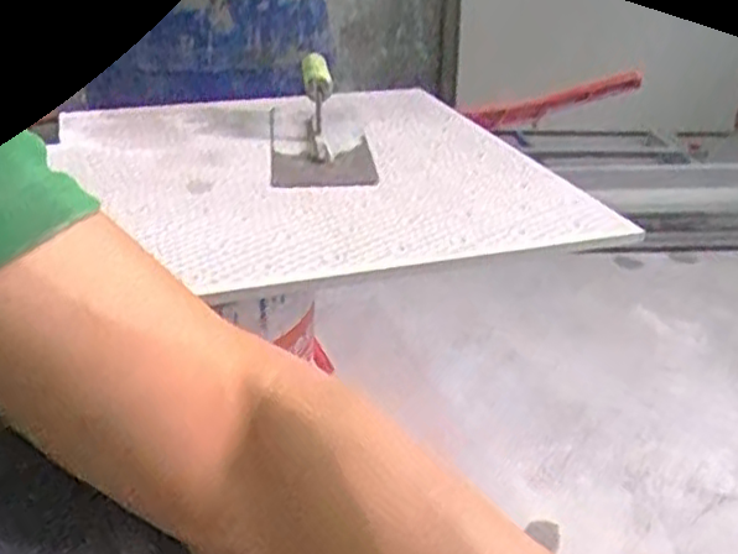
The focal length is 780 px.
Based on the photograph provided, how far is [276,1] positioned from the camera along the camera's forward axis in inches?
56.06

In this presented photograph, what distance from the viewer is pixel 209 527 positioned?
0.239 meters

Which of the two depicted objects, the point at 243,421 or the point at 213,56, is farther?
the point at 213,56

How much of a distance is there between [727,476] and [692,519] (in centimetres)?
6.6

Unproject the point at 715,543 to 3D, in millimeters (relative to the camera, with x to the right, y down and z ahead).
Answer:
(383, 295, 861)

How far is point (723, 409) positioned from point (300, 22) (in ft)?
3.164

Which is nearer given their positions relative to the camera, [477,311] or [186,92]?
[477,311]

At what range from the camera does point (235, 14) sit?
55.46 inches

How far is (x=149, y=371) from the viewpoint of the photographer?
23.3 cm

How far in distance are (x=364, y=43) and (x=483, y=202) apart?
1.429m

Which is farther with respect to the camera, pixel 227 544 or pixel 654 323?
pixel 654 323

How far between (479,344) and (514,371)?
0.267ft

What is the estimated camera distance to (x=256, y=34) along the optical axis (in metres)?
1.423

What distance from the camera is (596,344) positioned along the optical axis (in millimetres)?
1163

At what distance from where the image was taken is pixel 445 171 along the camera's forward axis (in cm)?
76.6

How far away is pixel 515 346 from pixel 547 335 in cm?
4.9

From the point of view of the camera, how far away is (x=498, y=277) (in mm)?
1206

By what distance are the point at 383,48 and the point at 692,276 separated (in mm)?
1103

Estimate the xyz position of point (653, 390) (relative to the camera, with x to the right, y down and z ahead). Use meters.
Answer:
(0.393, 0.157, 1.075)

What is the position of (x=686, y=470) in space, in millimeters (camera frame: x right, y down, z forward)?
(367, 224, 898)

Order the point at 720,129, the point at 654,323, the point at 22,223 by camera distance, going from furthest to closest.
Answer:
1. the point at 654,323
2. the point at 720,129
3. the point at 22,223

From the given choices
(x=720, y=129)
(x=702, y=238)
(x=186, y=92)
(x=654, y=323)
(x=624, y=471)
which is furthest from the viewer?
(x=186, y=92)

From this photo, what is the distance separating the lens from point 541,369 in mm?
1114
